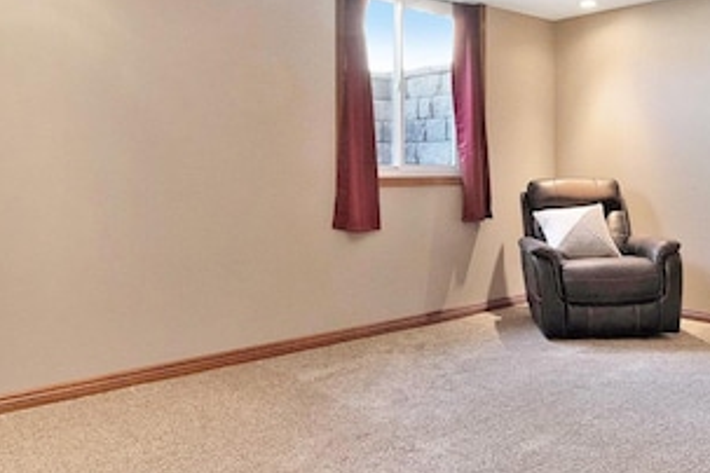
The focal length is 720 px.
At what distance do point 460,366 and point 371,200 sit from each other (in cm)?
116

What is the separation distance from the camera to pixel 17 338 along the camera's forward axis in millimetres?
3293

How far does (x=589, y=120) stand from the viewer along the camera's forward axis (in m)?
5.45

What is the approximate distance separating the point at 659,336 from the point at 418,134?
6.76 feet

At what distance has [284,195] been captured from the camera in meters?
4.13

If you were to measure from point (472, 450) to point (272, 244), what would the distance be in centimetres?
180

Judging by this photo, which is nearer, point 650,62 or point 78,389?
point 78,389

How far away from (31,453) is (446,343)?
2354 millimetres

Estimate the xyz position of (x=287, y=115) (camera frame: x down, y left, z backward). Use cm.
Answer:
(-70, 38, -410)

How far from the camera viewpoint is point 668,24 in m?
4.89

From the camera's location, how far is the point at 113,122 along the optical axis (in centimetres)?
348

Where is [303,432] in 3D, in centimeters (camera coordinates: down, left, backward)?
(76, 20, -296)

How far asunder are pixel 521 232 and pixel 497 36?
150 cm

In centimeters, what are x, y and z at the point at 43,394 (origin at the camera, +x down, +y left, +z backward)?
(69, 138, -336)

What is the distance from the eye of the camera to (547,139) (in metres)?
5.66

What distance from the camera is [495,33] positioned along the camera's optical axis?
5223 millimetres

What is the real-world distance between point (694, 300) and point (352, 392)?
279 centimetres

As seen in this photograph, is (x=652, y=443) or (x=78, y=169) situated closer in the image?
(x=652, y=443)

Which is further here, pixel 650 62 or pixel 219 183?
pixel 650 62

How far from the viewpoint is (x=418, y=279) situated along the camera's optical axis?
4.86m

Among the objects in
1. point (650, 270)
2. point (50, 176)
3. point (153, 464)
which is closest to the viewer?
point (153, 464)

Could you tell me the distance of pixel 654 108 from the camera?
16.5 feet

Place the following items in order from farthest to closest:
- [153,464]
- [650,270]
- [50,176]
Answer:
[650,270] → [50,176] → [153,464]
